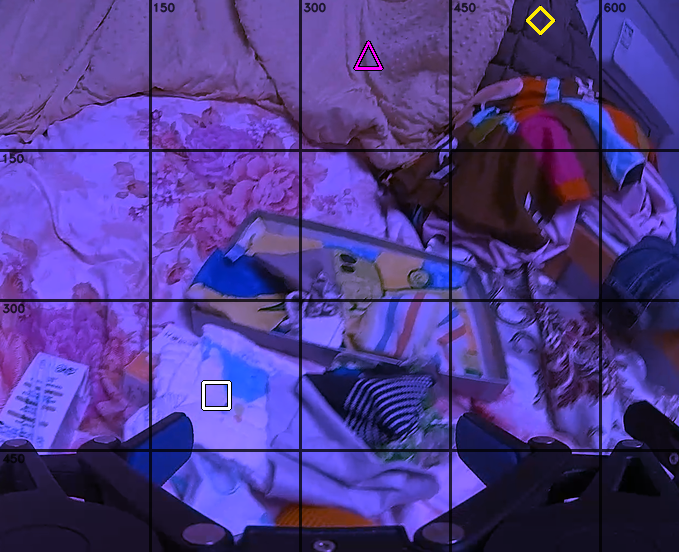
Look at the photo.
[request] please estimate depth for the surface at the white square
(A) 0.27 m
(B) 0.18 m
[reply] (A) 0.27 m
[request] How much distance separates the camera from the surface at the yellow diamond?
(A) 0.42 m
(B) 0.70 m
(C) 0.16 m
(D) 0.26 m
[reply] (B) 0.70 m
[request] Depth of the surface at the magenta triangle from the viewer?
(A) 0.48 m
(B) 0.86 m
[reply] (B) 0.86 m
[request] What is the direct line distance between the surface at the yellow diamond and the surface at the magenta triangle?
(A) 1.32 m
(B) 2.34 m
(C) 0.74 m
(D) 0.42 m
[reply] (D) 0.42 m
